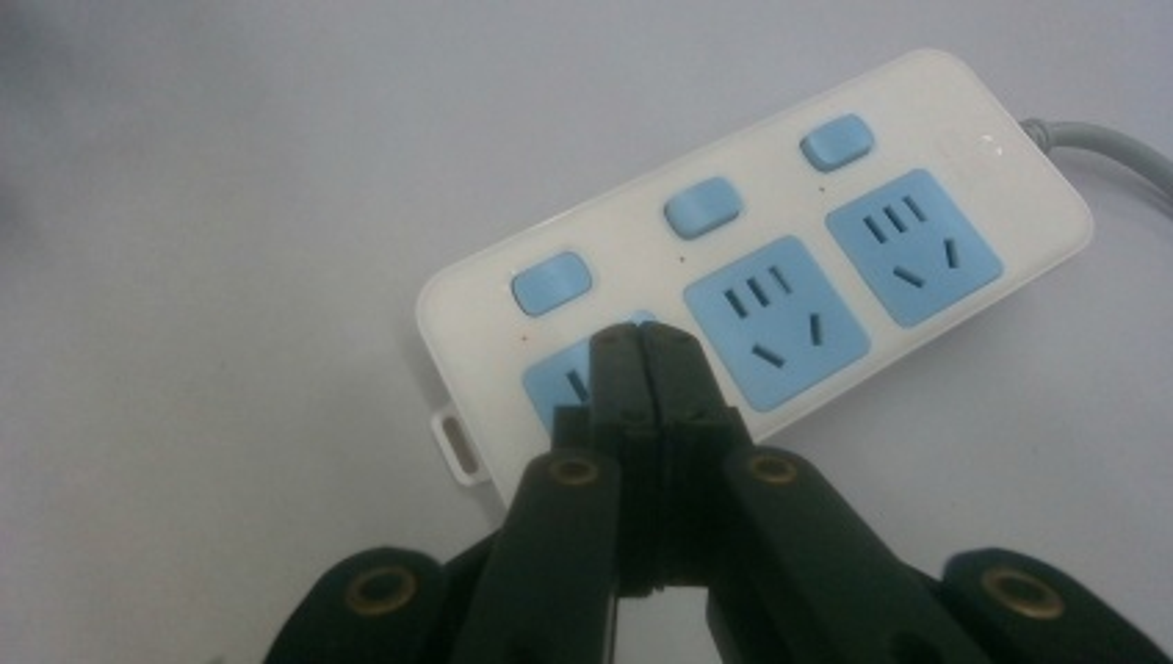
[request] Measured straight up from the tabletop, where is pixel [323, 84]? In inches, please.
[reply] 0.0
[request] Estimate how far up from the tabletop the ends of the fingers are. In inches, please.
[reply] 2.1
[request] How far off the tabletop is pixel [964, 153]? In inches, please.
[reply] 1.1
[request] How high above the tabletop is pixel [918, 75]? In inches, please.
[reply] 1.1
